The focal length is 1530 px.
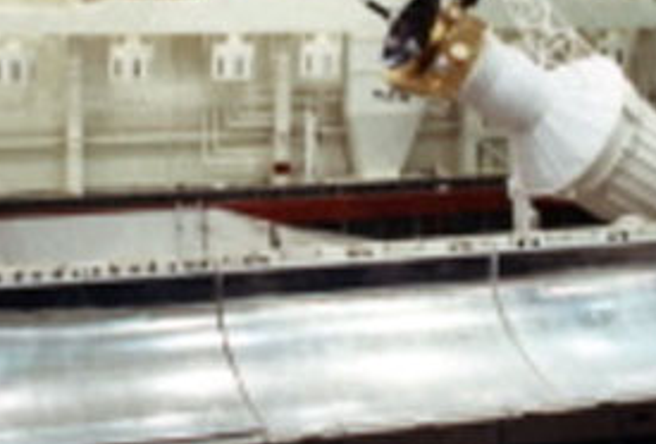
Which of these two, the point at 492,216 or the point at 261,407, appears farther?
the point at 492,216

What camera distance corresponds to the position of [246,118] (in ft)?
61.4

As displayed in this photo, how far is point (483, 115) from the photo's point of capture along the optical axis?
1109 cm

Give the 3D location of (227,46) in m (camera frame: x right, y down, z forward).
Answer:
(-1.13, -1.98, 17.16)

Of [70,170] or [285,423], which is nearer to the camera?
[285,423]

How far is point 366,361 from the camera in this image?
30.8 feet

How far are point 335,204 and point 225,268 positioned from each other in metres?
3.99

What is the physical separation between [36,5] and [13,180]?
6.81 ft

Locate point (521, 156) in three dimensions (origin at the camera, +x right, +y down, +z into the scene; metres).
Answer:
(1.42, -0.48, 11.24)

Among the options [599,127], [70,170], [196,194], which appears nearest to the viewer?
[599,127]

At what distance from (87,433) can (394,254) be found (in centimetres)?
237

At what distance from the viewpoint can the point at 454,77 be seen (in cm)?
1054

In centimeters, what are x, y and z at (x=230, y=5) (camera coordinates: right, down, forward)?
(-100, -220, 1549)

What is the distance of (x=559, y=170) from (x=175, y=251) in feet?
10.8

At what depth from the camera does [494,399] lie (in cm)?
923

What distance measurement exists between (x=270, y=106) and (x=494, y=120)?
7993 millimetres

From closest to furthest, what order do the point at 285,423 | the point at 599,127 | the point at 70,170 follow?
the point at 285,423
the point at 599,127
the point at 70,170

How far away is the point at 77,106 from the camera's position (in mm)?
17630

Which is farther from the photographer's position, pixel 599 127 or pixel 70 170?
pixel 70 170

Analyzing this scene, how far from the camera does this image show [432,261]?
987cm

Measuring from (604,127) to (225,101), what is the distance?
8.34m

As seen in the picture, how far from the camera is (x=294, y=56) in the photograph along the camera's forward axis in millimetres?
18537

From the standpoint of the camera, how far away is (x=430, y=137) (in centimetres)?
1980
